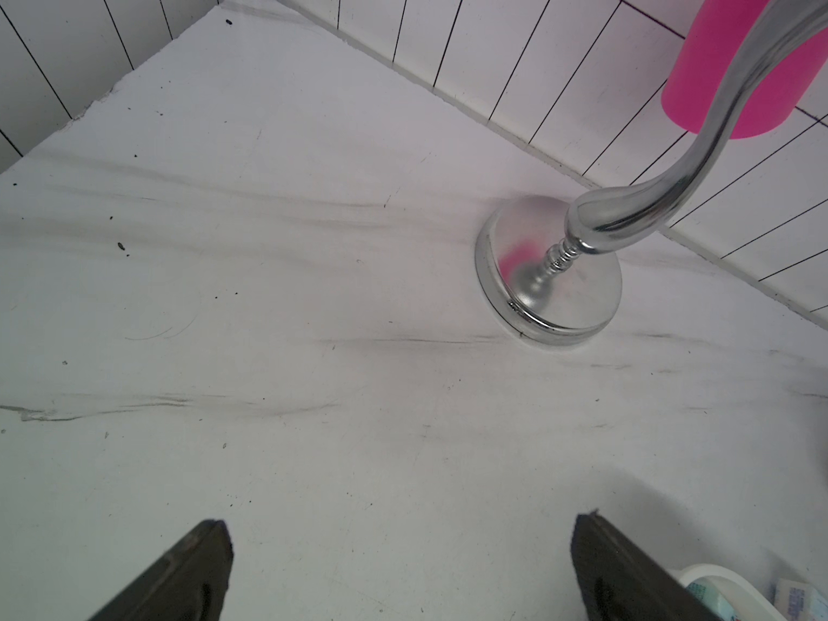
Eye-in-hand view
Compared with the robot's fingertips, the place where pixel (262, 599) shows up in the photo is lower.
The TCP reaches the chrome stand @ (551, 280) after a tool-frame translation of 6 inches right, 1 inch down and 10 inches forward.
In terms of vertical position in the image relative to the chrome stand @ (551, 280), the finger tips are further down.
